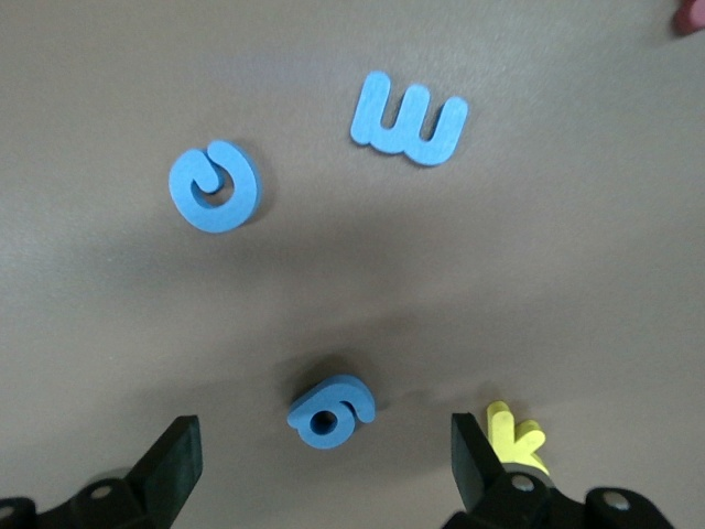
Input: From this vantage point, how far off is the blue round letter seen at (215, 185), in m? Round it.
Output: 0.15 m.
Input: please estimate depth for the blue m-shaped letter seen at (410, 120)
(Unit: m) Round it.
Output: 0.14 m.
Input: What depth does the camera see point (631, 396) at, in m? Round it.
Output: 0.17 m.
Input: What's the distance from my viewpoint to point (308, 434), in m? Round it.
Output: 0.17 m.
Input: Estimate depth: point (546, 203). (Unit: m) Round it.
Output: 0.15 m.
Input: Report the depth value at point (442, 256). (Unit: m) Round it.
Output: 0.16 m.
